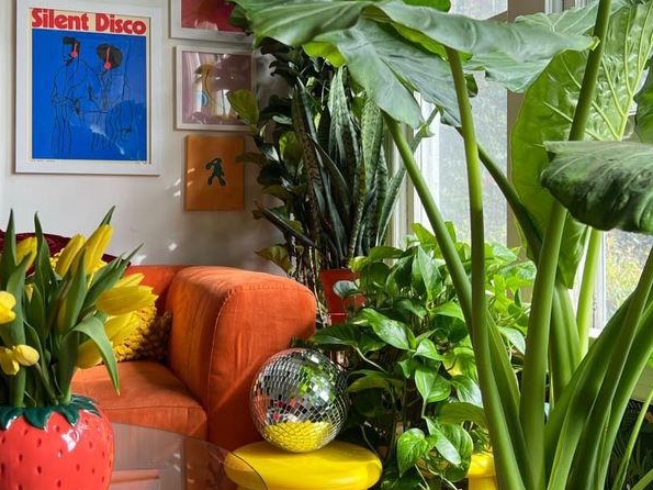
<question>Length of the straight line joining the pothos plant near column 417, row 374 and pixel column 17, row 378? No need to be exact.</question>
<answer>About 3 feet</answer>
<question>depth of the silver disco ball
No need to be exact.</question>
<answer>About 7 feet</answer>
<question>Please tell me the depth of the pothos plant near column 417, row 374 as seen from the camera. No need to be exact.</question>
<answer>About 7 feet</answer>
